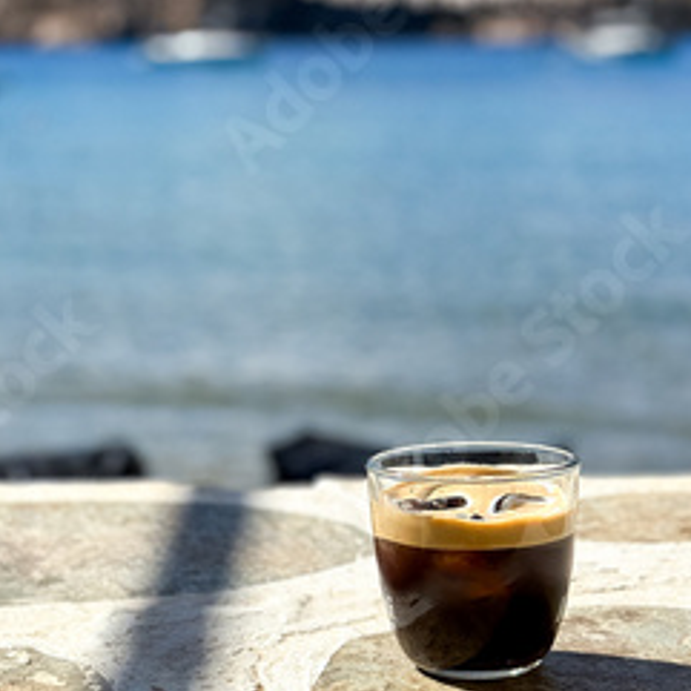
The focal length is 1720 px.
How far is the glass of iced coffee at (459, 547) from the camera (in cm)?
112.8
